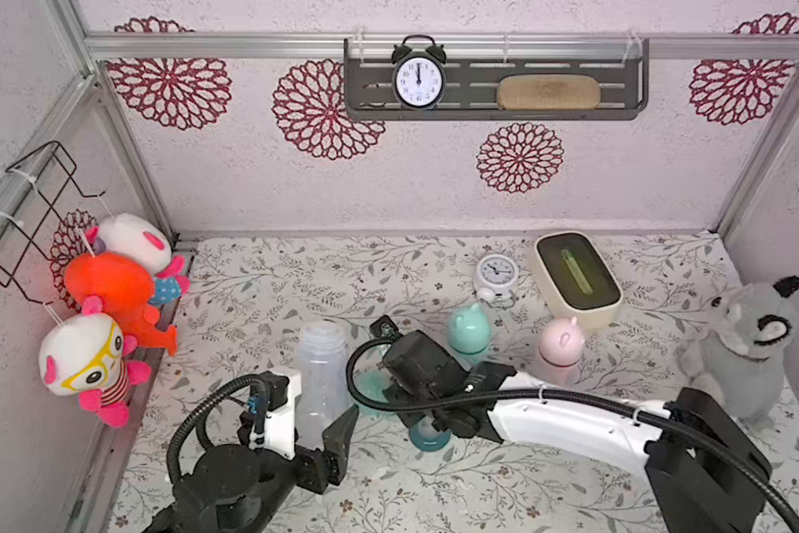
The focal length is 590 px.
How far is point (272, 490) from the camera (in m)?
0.593
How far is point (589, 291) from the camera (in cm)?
106.6
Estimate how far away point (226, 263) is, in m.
1.197
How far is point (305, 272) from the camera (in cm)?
117.9
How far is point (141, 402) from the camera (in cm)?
100.8
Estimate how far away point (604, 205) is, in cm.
124.6
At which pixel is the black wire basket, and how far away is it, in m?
(1, 240), 0.737 m
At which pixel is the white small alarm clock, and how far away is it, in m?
(498, 273), 1.135 m
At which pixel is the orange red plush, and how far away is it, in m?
(115, 279), 0.905 m
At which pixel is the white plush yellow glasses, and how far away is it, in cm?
(83, 354), 80.8 cm
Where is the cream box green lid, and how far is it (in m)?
(574, 280), 1.082 m
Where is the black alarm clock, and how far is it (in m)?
(418, 75), 0.913 m
